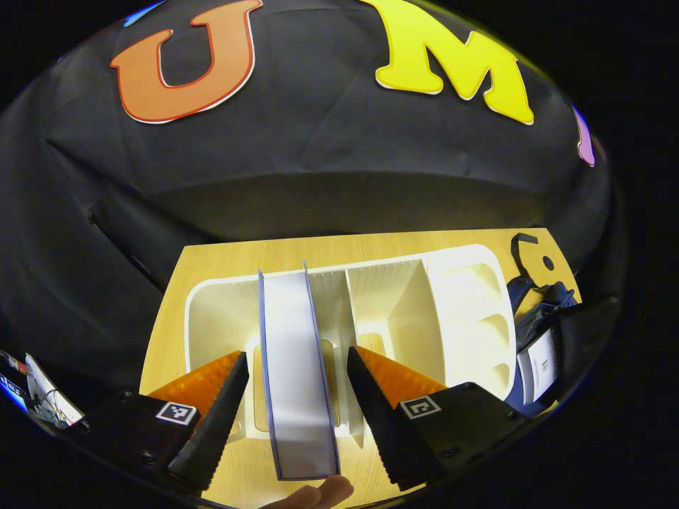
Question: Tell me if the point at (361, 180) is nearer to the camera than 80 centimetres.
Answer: yes

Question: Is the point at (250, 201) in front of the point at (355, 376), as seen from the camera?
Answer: no

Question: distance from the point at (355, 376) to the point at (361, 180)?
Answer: approx 32.9 centimetres

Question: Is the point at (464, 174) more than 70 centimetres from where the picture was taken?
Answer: no

